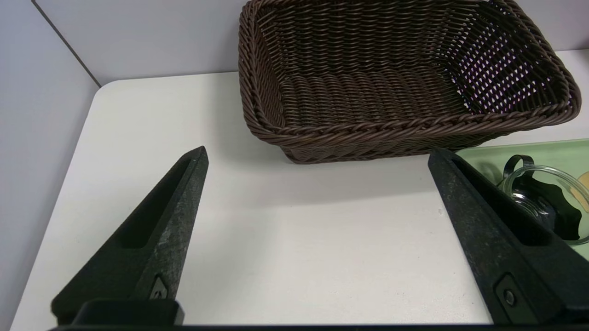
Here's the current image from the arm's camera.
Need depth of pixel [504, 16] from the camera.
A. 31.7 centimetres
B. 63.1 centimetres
A. 31.7 centimetres
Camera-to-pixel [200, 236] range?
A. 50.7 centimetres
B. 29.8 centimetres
B. 29.8 centimetres
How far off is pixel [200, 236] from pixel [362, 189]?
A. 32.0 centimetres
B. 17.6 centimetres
B. 17.6 centimetres
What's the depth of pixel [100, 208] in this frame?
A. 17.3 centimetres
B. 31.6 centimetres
B. 31.6 centimetres
